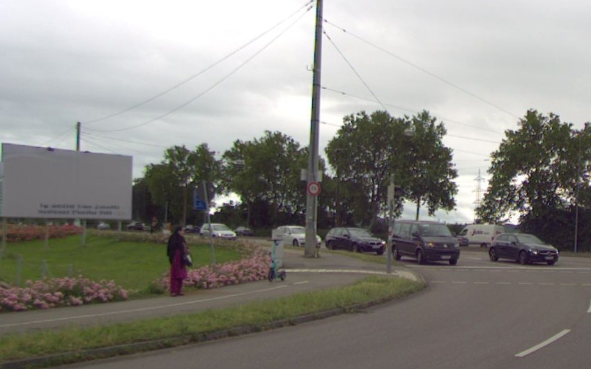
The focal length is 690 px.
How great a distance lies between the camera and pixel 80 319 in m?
12.4

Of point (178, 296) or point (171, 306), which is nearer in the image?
point (171, 306)

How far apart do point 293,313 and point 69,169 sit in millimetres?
42240

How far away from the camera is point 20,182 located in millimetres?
50586

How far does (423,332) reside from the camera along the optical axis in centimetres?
1111

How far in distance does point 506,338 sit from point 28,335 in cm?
679

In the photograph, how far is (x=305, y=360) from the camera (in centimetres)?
882

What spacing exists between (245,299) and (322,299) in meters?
2.01

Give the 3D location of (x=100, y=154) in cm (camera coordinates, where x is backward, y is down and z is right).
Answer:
(-5318, -194, -1365)

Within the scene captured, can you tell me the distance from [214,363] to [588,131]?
66419 mm

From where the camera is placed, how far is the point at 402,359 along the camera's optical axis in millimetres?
8748

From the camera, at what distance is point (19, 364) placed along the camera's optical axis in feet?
29.6

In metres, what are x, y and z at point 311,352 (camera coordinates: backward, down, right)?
(-9.48, 2.23, 0.23)

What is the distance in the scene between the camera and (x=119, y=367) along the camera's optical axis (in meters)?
8.83

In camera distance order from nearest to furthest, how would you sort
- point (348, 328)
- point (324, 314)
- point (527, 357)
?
point (527, 357), point (348, 328), point (324, 314)

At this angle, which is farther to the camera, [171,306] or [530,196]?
[530,196]

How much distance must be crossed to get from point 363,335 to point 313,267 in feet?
48.1

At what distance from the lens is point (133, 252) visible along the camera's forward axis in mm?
42520

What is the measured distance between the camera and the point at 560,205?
68.0 meters

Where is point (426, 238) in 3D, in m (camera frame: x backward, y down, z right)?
(-30.62, 2.30, 5.89)

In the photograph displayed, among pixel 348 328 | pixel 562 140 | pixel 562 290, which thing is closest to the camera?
pixel 348 328

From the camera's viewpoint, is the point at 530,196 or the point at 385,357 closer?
the point at 385,357

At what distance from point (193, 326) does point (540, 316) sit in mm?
6583
